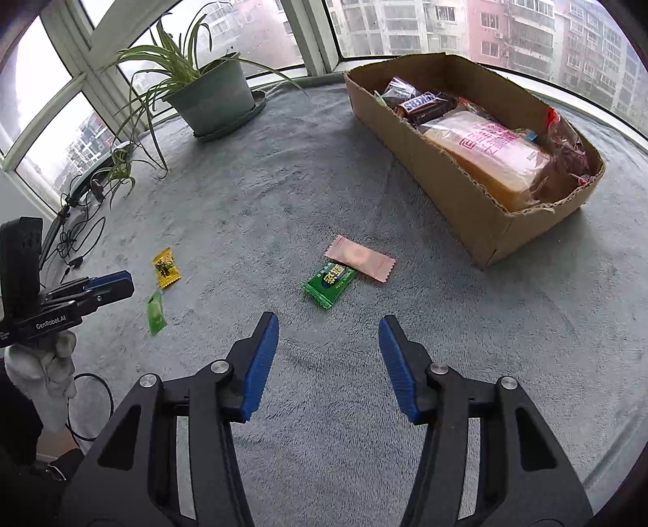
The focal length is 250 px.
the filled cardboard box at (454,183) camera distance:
138 millimetres
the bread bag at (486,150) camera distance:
143 millimetres
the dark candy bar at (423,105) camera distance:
195 millimetres
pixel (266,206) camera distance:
240 millimetres
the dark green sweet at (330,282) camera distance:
177 millimetres
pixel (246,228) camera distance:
232 millimetres
